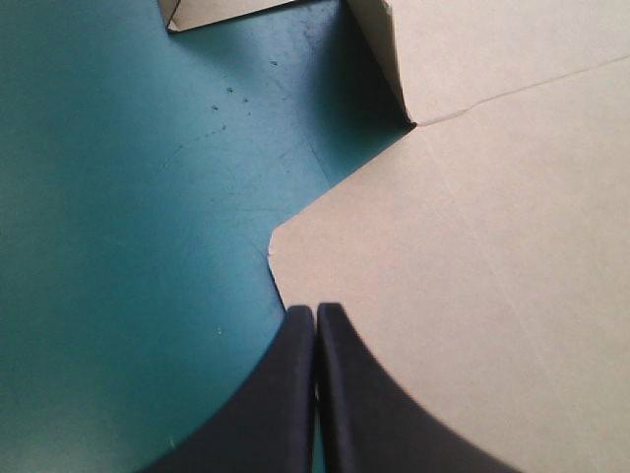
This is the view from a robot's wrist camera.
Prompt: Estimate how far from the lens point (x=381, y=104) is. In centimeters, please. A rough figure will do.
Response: Estimated at 27 cm.

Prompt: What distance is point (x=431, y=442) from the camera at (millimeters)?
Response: Somewhere near 64 mm.

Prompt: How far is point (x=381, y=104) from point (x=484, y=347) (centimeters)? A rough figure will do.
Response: Straight line: 14 cm.

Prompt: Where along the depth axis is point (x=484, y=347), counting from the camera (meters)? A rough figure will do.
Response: Estimated at 0.23 m.

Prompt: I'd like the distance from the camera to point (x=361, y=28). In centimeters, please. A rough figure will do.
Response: Depth: 28 cm.

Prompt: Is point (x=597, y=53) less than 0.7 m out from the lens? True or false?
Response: true

